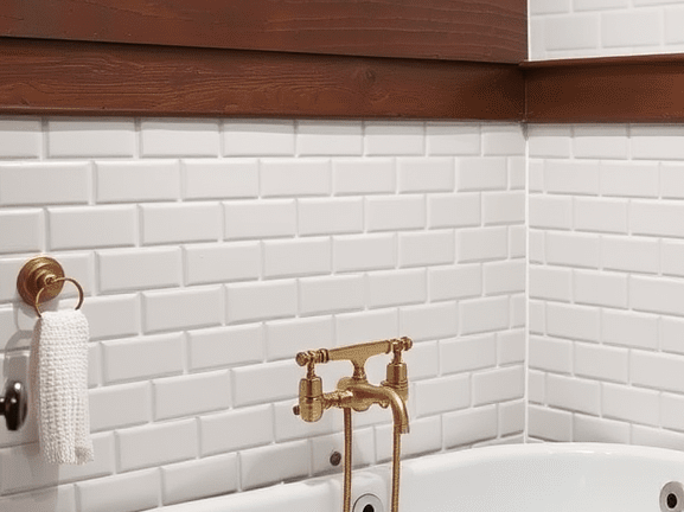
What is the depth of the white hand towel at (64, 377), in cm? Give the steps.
Opposite edges: (56, 310), (62, 463)
Actual span ≈ 30.0 cm
Apparent span = √((62 − 56)² + (463 − 310)²) = 153 px
Focal length ≈ 1450 px
Distance = focal length × actual span / apparent span = 1450 × 30.0 / 153 = 284.3 cm
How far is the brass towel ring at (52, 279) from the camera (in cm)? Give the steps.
Opposite edges: (16, 286), (82, 286)
Actual span ≈ 13.4 cm
Apparent span = 82 − 16 = 66 px
Distance = focal length × actual span / apparent span = 1450 × 13.4 / 66 = 294.4 cm
